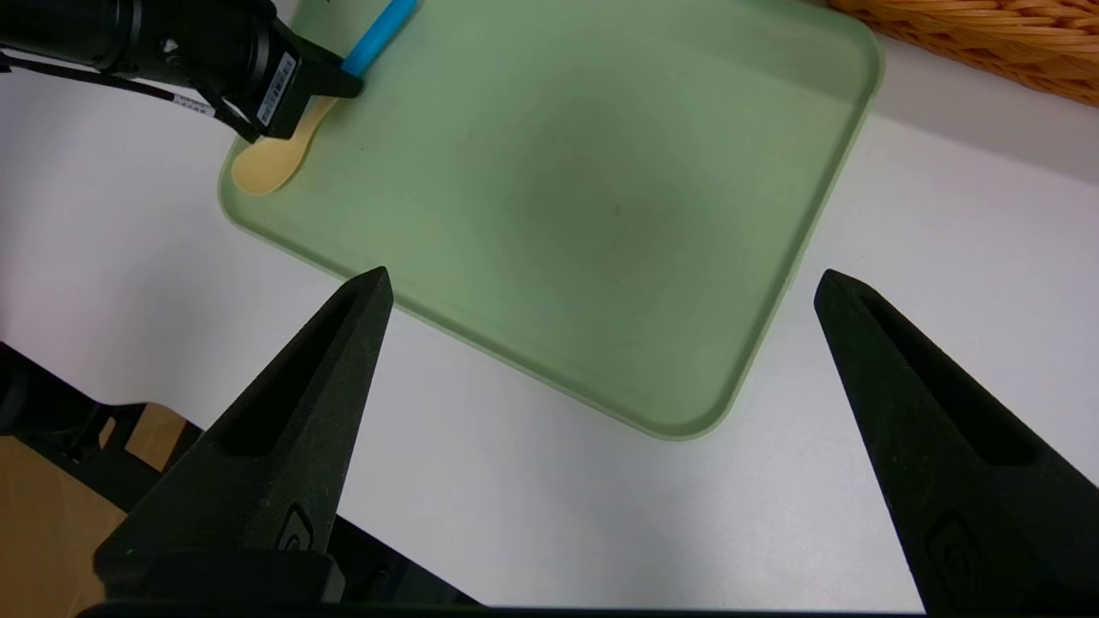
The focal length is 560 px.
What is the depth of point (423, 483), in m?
0.356
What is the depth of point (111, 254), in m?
0.424
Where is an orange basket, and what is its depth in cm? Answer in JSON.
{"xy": [1028, 39], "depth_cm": 23.8}
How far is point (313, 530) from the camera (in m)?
0.082
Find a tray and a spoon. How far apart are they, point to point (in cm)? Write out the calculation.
Tray: pixel (578, 160), depth: about 35.3 cm
Spoon: pixel (269, 161), depth: about 39.2 cm
Offset in the image plane: about 21.7 cm
Depth offset = 39.2 - 35.3 = 3.9 cm
Straight-line distance = sqrt(offset in the image plane^2 + depth offset^2) = sqrt(21.7^2 + 3.9^2) = 22.0 cm
